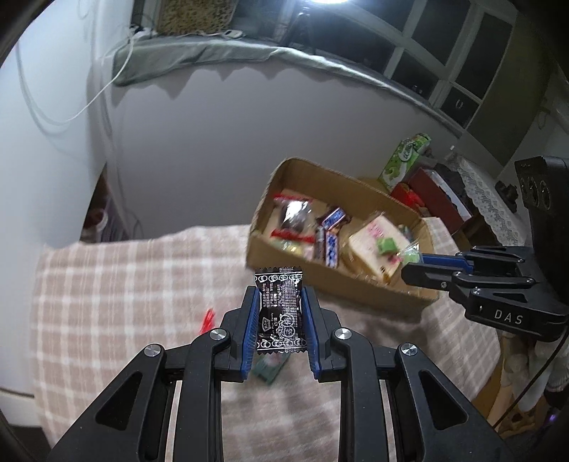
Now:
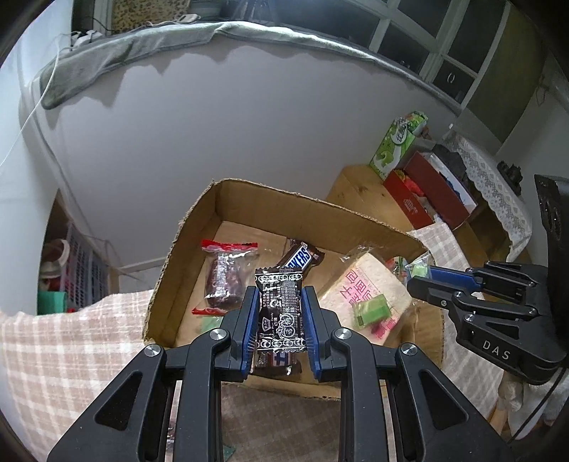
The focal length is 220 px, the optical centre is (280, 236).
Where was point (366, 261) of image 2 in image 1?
[380, 219]
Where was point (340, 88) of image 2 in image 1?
[359, 110]
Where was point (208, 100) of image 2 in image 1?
[256, 108]
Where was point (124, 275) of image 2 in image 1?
hidden
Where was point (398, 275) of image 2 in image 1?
[402, 236]
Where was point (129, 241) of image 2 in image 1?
[159, 225]
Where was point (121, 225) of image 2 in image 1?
[156, 207]
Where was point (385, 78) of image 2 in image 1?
[396, 104]
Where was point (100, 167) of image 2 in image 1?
[152, 149]
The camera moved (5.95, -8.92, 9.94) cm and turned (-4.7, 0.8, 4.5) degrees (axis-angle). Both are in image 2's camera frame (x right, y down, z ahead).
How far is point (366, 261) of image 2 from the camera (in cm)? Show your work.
Same point in image 1: (380, 219)
Lens distortion: too large to triangulate
Depth by eye ~ 20.9 cm
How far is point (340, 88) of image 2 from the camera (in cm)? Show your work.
Same point in image 1: (359, 110)
Lens distortion: too large to triangulate
Depth by eye ~ 48.8 cm
